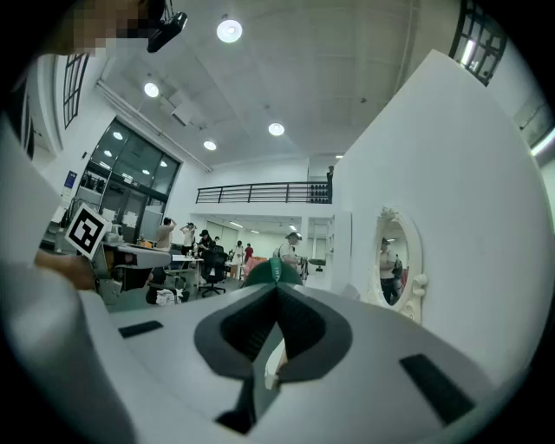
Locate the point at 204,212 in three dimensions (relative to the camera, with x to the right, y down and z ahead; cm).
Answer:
(-316.1, -29.7, 527.7)

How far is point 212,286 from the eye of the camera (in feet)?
8.568

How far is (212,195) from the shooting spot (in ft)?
17.785

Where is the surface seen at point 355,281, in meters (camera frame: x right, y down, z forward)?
(0.923, 0.727, 1.319)

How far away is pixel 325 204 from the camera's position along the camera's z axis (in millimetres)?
3907

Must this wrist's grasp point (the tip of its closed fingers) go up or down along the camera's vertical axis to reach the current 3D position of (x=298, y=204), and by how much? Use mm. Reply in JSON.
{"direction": "up", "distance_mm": 553}

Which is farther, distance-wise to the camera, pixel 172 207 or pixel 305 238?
pixel 172 207

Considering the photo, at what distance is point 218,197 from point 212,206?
48.0 centimetres

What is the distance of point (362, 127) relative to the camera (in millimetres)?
3696

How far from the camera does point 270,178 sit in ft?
16.430

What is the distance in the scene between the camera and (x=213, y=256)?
2.493m

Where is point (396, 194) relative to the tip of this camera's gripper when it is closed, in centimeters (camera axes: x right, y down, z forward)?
(81.2, -22.1, 57.9)

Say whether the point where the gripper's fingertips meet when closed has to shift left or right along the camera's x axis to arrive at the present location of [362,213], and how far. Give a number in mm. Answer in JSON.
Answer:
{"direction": "right", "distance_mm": 991}

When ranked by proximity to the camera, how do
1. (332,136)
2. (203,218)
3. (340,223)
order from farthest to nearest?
(203,218)
(332,136)
(340,223)

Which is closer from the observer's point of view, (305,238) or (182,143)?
(305,238)

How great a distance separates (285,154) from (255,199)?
7.213 ft

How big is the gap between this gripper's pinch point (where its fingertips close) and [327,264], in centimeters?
256.3

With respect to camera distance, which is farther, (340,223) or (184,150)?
(184,150)

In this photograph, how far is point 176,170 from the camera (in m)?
4.881

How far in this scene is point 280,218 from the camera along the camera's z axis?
468.8 centimetres

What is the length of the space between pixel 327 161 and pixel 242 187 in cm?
380.5

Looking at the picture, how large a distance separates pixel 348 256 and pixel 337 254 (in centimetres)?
14.8

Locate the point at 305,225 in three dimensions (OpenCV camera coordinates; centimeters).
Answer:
(88.7, 16.4, 392.7)

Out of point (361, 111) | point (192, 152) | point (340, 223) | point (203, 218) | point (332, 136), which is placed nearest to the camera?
point (340, 223)

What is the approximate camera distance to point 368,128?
1012 millimetres

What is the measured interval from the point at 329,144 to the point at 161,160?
6.951 m

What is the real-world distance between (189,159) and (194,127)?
166.4cm
